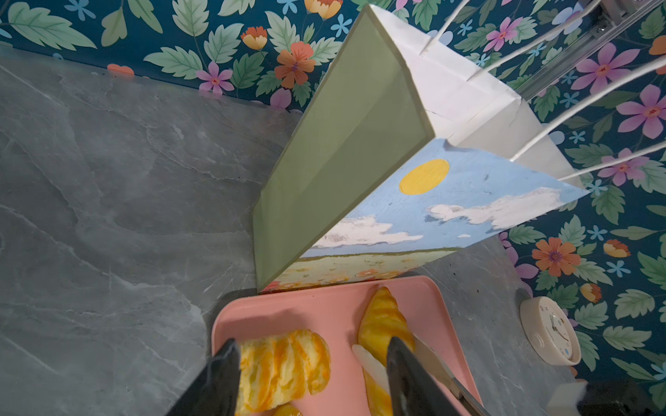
1. What is the distance between the camera and the paper bag seen at (x=440, y=195)?
17.9 centimetres
2. Along the viewing direction, how far away is the spot at pixel (x=197, y=143)?
35.9 centimetres
3. Could you estimate how far the spot at pixel (x=608, y=70) is from the camera?
59.7 centimetres
4. Given the spot at pixel (x=170, y=331) and the spot at pixel (x=612, y=138), return the one farther from the camera.
the spot at pixel (x=612, y=138)
